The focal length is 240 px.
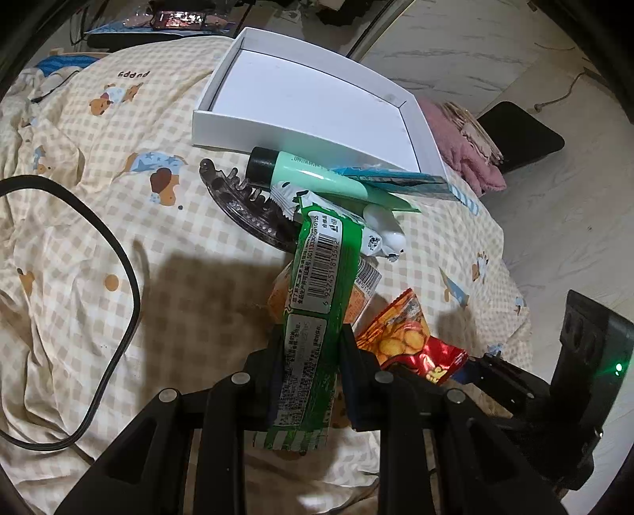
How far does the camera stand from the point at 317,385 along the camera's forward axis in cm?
10.2

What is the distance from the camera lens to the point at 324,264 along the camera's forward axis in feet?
0.353

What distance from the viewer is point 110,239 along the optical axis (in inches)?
4.49

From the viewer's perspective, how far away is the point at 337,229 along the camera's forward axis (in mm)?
112

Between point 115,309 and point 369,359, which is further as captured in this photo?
point 115,309

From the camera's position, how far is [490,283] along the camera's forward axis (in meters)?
0.352

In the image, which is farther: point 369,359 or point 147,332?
point 147,332

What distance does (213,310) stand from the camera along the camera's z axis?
0.450 ft

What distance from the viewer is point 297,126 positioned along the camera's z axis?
0.693 feet

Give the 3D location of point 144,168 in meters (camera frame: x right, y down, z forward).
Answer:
(-0.127, -0.077, 0.142)

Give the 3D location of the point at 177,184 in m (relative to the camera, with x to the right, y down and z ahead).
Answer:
(-0.098, -0.063, 0.152)

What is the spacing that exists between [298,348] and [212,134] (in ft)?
0.527

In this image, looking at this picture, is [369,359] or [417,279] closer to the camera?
[369,359]

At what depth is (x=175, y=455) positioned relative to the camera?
0.046 metres

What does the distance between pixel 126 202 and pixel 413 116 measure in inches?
14.13

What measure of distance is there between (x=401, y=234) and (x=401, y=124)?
0.714 ft

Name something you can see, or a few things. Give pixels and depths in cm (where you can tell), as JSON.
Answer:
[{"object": "black cable", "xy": [136, 296]}, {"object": "green wrapper", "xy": [317, 293], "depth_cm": 10.6}, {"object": "pink fluffy folded blanket", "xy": [468, 159], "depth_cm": 51.5}, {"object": "black flat cushion", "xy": [523, 137]}, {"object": "white box", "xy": [317, 99], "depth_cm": 23.2}]

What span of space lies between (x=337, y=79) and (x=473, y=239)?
302 millimetres
